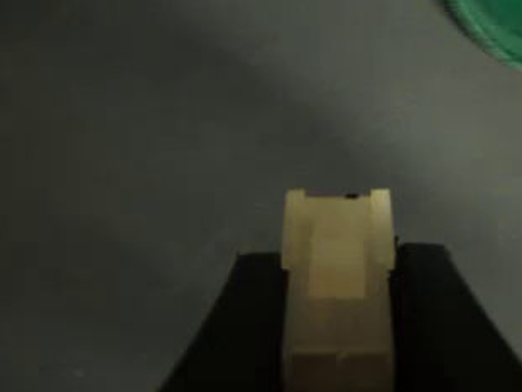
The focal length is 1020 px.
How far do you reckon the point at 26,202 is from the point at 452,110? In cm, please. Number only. 9.1
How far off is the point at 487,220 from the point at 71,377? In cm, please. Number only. 10.0
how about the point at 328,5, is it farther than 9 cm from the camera yes
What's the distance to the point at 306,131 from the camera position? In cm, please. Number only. 21.1
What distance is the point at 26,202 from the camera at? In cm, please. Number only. 22.0
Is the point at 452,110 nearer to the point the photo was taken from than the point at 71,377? yes
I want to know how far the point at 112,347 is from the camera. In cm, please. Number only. 23.6
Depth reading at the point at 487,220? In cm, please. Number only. 21.6
